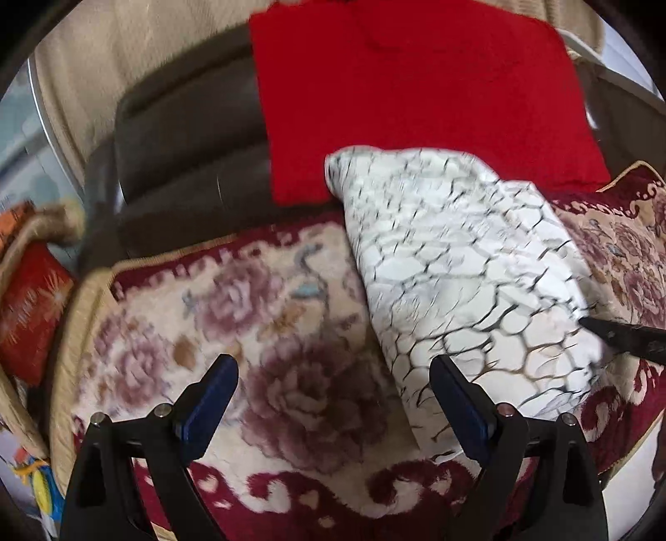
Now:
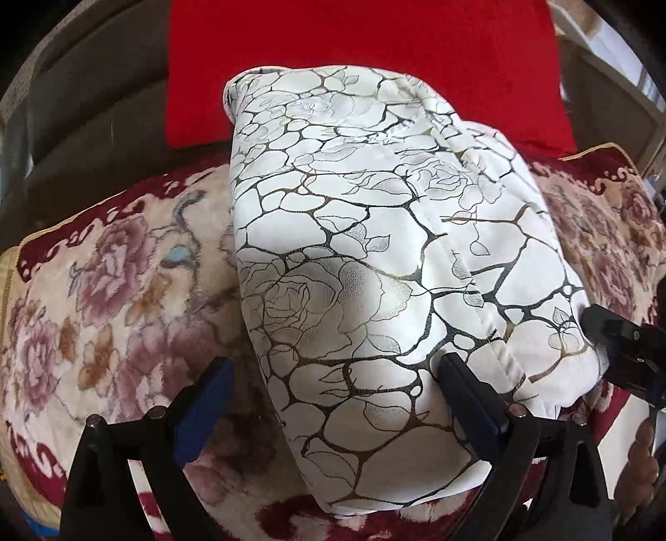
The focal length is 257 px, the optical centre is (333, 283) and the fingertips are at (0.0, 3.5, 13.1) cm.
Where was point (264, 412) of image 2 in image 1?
[381, 397]
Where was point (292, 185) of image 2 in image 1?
[400, 240]
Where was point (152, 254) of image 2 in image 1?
[280, 289]
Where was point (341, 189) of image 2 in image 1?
[431, 239]
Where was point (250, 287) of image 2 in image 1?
[380, 305]
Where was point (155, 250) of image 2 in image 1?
[283, 287]
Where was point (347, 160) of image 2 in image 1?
[432, 223]
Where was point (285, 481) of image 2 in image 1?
[392, 449]
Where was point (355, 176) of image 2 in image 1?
[438, 232]
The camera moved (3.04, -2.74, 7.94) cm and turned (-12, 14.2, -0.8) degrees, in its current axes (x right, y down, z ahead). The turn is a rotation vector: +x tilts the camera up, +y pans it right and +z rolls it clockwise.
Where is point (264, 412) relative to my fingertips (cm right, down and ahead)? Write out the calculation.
Match in image 1: (381, 397)
Lens distortion: large, but it has little effect on this depth
Without the rotation = (381, 397) rotated by (12, -14.2, 0.8) degrees = (314, 336)
Parallax in y = 336 - 412 = -76 px
Pixels from centre = 336 - 283 = 53 px
Depth = (focal length · move down - pixels from centre · move ahead) / parallax = (257 · (-2.74) - 53 · 7.94) / (-76) = (-704.18 - 420.82) / (-76) = -1125 / (-76) = 14.8 cm
Right of the camera ≈ -4.5 cm
Down from the camera ≈ 8.5 cm
From the fingertips = (right, down, depth) - fingertips = (-4.5, 8.5, 14.8) - (0.0, 3.5, 13.1) = (-4.5, 5.0, 1.7) cm
Between the fingers? no
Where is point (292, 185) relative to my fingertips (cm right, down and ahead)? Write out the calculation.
Match in image 1: (400, 240)
Lens distortion: too large to triangulate
Depth by eye ≈ 13.0 cm
Right of the camera ≈ -2.2 cm
Down from the camera ≈ -5.2 cm
From the fingertips = (right, down, depth) - fingertips = (-2.2, -5.2, 13.0) - (0.0, 3.5, 13.1) = (-2.2, -8.7, -0.1) cm
Between the fingers? no
